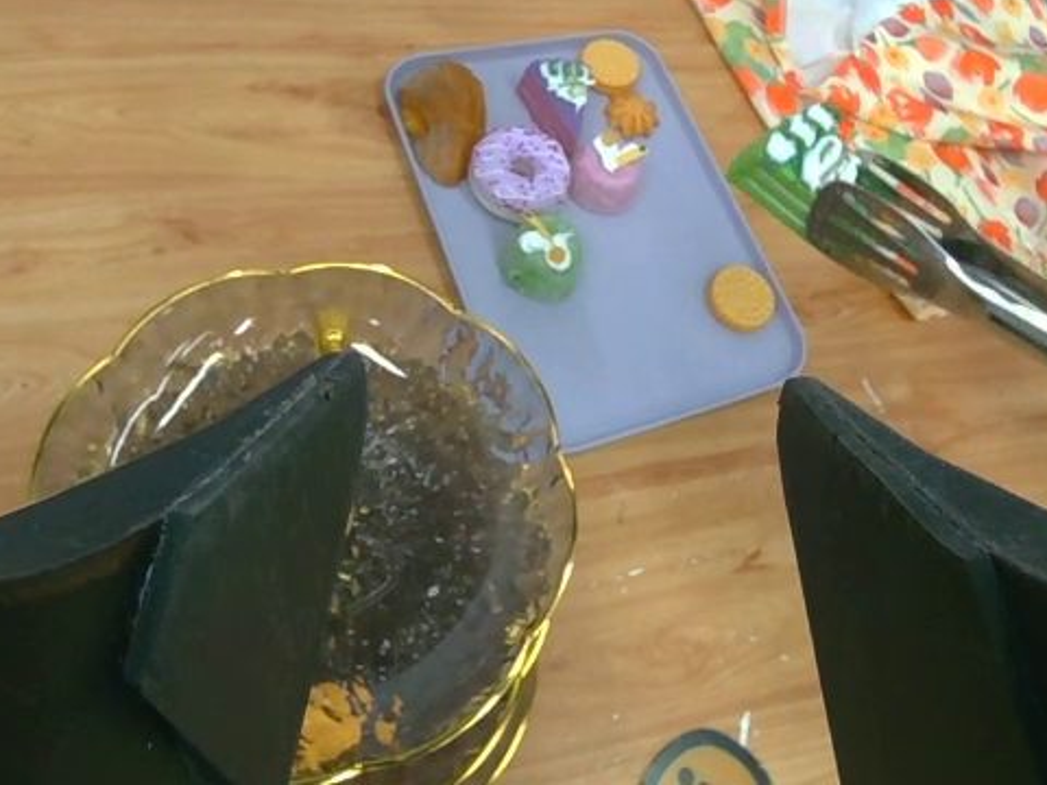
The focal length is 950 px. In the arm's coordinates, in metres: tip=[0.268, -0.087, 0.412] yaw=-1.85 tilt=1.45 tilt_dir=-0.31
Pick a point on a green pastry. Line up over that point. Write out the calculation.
Green pastry: at (542, 260)
Going straight down, the gripper lands at: (439, 614)
Offset right in the image ≈ 0.064 m
Offset up in the image ≈ 0.262 m
Image right, in the arm's axes = (cos(yaw), sin(yaw)) = (cos(-1.85), sin(-1.85)) = (-0.276, -0.961)
Image up, in the arm's axes = (-sin(yaw), cos(yaw)) = (0.961, -0.276)
Move = offset right × image right + offset up × image up = 0.064 × (-0.276, -0.961) + 0.262 × (0.961, -0.276) = (0.234, -0.134) m
Target = tip + move = (0.268, -0.087) + (0.234, -0.134) = (0.502, -0.221) m
Length of the move = √(0.234² + (-0.134)²) = 0.270 m
Lined up to begin with (within 0.02 m)? 0.270 ≥ 0.02, so no
